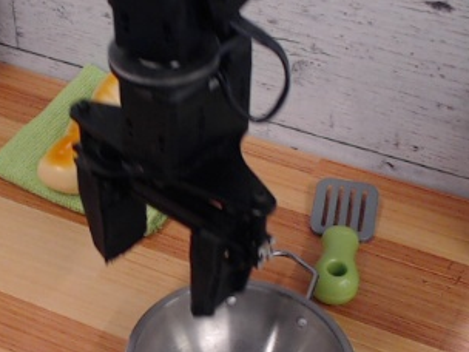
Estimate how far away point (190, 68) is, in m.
0.322
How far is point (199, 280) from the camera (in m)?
0.367
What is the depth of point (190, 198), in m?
0.370
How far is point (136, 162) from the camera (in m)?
0.359
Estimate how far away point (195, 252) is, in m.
0.359
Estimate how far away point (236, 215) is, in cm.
35.0
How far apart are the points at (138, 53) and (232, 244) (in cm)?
7.9
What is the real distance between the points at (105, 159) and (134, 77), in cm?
7.1
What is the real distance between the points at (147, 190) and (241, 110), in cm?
4.9
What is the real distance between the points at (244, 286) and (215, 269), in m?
0.036
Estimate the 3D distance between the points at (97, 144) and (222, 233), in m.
0.073
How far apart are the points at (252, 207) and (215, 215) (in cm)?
2.8
